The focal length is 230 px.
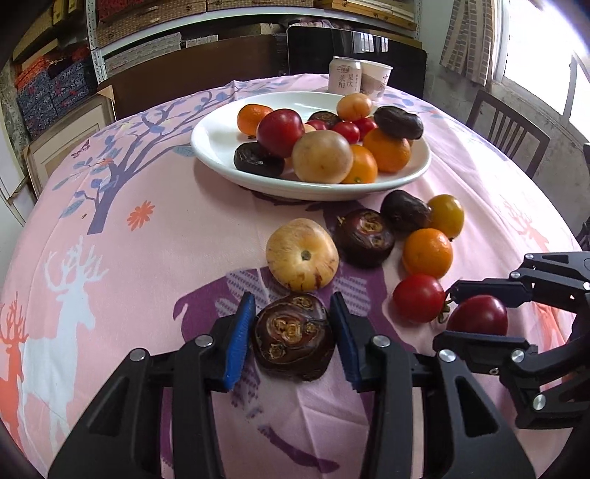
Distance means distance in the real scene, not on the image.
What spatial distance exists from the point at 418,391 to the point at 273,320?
92 millimetres

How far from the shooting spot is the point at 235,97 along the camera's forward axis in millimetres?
367

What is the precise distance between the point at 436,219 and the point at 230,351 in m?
0.16

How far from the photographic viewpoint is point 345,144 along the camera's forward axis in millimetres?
131

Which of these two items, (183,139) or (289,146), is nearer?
(289,146)

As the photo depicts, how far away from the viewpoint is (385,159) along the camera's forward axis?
0.18 meters

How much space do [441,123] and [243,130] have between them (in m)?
0.35

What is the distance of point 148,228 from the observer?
0.17 metres

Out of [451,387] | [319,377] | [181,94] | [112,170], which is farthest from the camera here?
[181,94]

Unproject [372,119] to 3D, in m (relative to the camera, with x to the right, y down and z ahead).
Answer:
(0.097, -0.147, 0.231)

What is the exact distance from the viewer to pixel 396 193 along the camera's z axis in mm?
145

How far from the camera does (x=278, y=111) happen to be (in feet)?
0.49

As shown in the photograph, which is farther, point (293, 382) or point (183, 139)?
point (183, 139)

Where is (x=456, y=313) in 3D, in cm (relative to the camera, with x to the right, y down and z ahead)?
(9.0, 3.8, 9.5)

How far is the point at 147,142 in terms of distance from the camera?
0.27 meters

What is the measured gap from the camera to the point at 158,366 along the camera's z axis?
65 millimetres

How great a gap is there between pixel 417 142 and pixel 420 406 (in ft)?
0.81

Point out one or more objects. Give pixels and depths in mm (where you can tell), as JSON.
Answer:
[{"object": "red tomato", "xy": [419, 297], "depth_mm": 109}, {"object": "paper cup", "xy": [376, 79], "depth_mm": 342}, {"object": "white bowl", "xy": [221, 144], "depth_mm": 219}, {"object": "dark oblong fruit", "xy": [403, 210], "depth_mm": 139}, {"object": "wooden chair", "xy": [507, 132]}, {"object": "dark brown wrinkled fruit", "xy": [293, 342], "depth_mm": 92}]
